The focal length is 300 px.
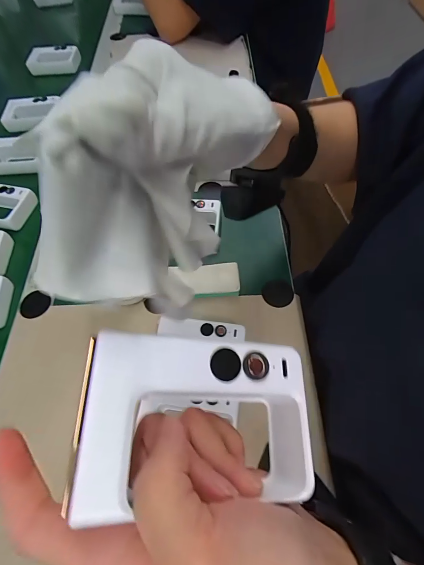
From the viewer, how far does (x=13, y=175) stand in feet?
1.613

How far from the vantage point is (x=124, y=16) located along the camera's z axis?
75.6 cm

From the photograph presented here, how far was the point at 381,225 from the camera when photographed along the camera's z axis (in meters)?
0.251

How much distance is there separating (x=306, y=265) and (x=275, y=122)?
1.805 ft

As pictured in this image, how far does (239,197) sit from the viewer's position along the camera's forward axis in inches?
10.09

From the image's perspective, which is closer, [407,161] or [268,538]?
[268,538]

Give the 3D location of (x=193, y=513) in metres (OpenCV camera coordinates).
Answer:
(-0.006, 0.070, 0.091)

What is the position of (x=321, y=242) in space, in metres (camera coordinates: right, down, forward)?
(0.240, -0.088, 0.653)

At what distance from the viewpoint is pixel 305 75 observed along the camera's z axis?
3.509 feet

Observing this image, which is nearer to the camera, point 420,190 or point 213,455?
point 213,455

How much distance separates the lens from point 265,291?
0.366 metres

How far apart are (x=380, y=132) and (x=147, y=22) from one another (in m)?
0.734

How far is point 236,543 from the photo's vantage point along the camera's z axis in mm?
86

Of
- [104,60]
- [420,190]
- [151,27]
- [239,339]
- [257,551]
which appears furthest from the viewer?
[151,27]

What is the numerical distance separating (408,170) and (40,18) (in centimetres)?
131.2

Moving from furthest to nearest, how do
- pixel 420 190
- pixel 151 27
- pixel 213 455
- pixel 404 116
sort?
pixel 151 27 → pixel 404 116 → pixel 420 190 → pixel 213 455

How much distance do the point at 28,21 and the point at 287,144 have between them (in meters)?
1.268

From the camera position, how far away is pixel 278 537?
0.095 metres

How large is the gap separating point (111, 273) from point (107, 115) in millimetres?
50

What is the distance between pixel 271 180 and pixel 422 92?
0.129 metres

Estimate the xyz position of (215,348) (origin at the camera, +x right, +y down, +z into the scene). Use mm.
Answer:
(1, 29, 129)

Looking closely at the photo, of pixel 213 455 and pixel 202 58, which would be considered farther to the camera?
pixel 202 58

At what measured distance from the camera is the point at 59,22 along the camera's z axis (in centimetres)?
98.3
